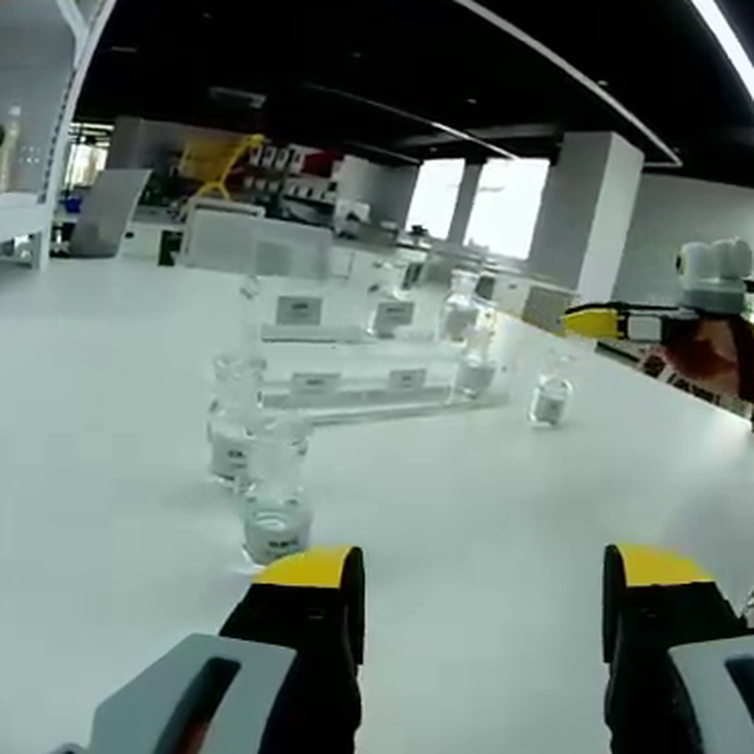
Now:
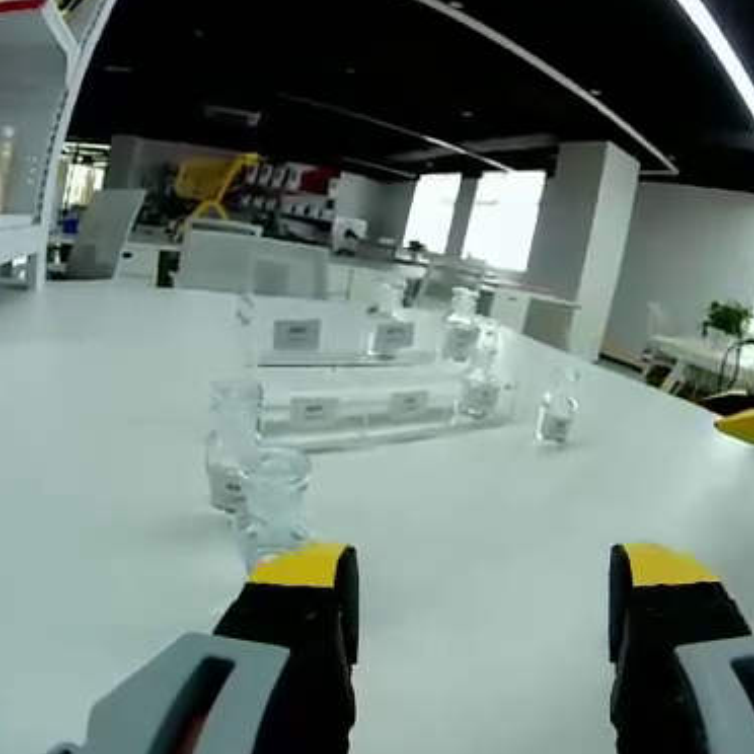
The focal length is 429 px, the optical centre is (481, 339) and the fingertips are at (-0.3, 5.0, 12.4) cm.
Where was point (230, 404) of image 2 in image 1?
[233, 374]
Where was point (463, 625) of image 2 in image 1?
[457, 598]
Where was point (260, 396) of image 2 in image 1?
[263, 367]
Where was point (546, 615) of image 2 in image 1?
[537, 592]
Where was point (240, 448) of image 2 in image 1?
[242, 416]
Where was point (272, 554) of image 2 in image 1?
[272, 522]
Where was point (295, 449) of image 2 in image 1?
[296, 417]
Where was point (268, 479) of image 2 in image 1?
[270, 440]
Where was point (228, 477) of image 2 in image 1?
[230, 444]
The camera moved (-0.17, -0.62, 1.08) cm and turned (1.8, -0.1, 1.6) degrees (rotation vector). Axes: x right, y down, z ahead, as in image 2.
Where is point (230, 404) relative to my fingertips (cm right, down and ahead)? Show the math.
Match in image 1: (233, 374)
Lens distortion: too large to triangulate
Estimated depth ≈ 23.5 cm
Right of the camera ≈ -15.9 cm
Down from the camera ≈ 4.1 cm
Offset = (right, down, depth) - fingertips = (-15.9, 4.1, 23.5) - (-0.3, 5.0, 12.4) = (-15.6, -0.9, 11.1) cm
Between the fingers? no
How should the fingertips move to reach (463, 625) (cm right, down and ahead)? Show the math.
Match in image 1: (457, 598)
Lens distortion: too large to triangulate
Estimated depth ≈ 20.9 cm
Right of the camera ≈ -1.1 cm
Down from the camera ≈ 16.6 cm
Offset = (right, down, depth) - fingertips = (-1.1, 16.6, 20.9) - (-0.3, 5.0, 12.4) = (-0.8, 11.6, 8.5) cm
Between the fingers? no
